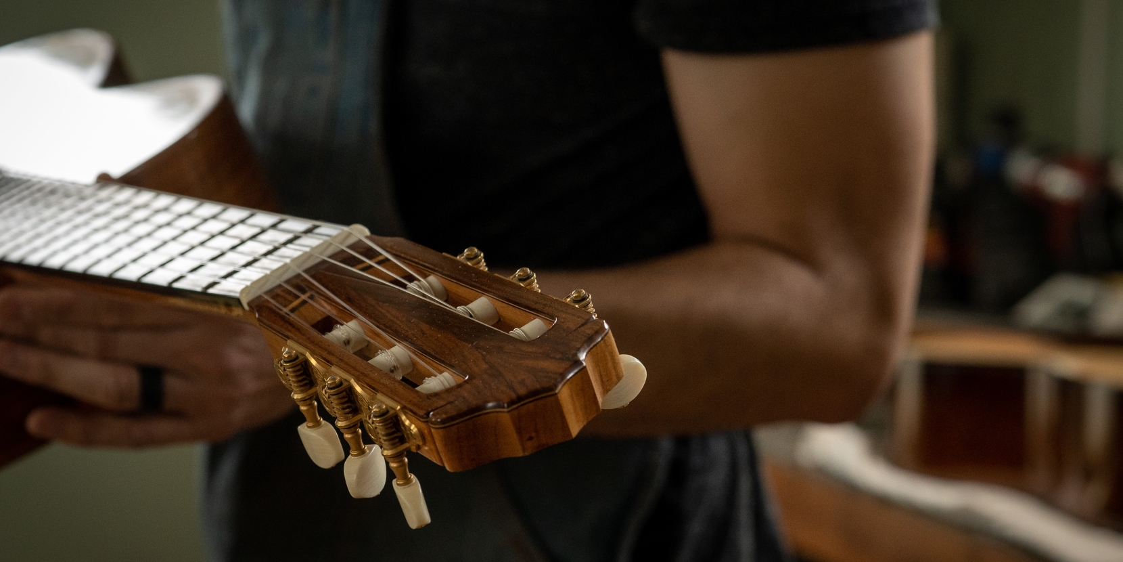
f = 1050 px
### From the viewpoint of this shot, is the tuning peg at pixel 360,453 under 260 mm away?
no

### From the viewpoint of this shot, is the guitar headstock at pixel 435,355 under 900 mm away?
yes

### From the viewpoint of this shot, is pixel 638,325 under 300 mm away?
no

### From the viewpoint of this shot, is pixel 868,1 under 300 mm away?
no

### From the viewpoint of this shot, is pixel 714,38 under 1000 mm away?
yes

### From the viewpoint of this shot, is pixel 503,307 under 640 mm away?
yes

